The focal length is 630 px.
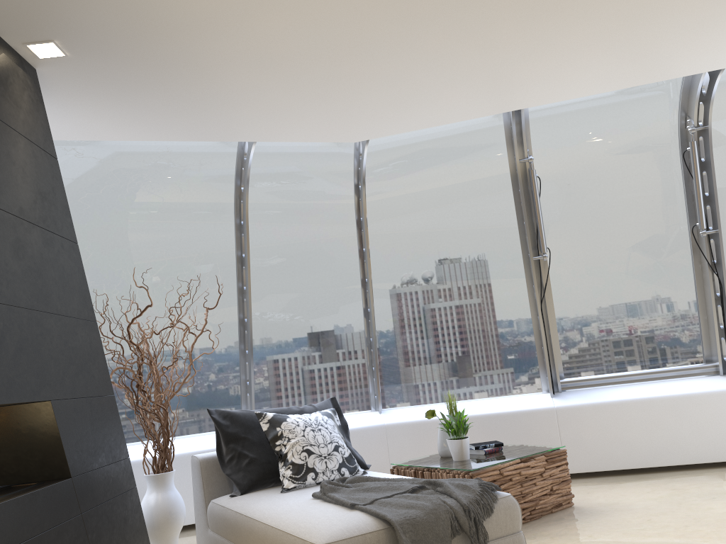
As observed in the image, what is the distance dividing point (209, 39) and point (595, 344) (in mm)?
4425

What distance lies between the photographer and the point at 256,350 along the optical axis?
5.94 metres

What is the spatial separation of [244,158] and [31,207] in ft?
8.16

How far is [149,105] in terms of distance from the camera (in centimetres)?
390

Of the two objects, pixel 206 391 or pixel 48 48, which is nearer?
pixel 48 48

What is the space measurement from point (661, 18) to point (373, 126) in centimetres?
198

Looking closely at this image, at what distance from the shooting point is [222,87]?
3789 millimetres

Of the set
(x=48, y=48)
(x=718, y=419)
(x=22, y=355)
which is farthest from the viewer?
(x=718, y=419)

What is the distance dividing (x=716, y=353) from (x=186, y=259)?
477 cm

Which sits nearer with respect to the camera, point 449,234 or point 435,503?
point 435,503

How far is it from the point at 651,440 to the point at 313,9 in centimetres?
444

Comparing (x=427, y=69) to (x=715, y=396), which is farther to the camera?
(x=715, y=396)

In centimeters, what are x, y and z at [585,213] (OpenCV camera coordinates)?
(203, -54, 576)

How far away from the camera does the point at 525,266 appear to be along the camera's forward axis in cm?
589

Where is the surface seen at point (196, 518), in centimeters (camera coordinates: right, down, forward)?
(-116, 171, 435)

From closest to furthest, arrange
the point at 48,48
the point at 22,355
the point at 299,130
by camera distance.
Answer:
the point at 22,355 → the point at 48,48 → the point at 299,130

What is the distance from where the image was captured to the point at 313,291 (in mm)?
6068

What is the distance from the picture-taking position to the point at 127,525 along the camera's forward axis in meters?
3.85

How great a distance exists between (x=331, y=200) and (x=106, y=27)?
316 centimetres

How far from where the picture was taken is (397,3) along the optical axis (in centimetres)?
314

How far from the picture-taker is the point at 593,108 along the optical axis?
5405 mm

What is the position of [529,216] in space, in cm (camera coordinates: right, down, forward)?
(154, -51, 581)

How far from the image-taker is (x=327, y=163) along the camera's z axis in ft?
19.1
